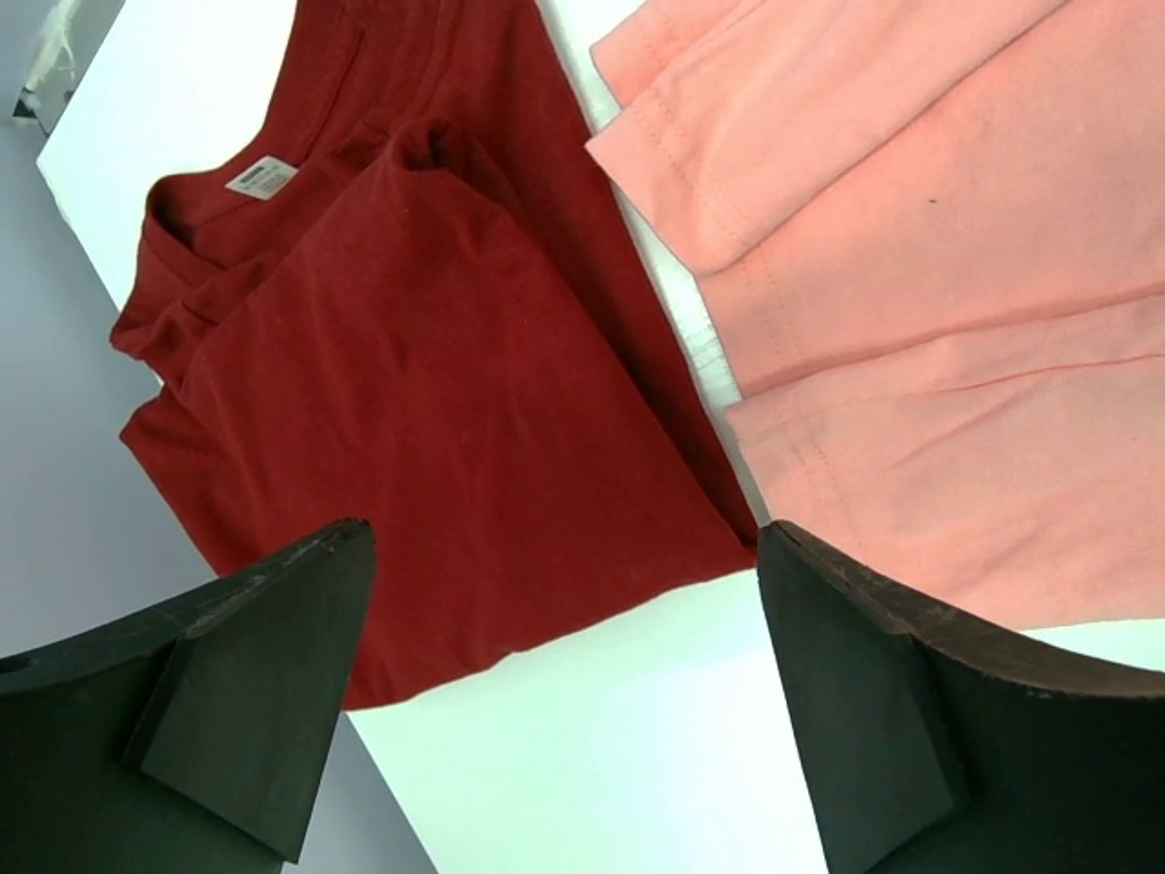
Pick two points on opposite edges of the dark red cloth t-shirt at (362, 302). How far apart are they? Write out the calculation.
True span ≈ 25.3 cm
Edge pixels: (273, 91), (511, 652)
Span in pixels = sqrt((511 - 273)^2 + (652 - 91)^2) = 609 px
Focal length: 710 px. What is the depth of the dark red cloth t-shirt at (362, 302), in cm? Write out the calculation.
Distance = focal length * true span / span in pixels = 710 * 25.3 / 609 = 29.5 cm
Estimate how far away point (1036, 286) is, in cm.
19.2
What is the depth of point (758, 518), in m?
0.256
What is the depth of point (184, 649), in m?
0.082
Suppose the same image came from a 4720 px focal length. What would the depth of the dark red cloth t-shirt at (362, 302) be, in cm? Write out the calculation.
Distance = focal length * true span / span in pixels = 4720 * 25.3 / 609 = 196.1 cm
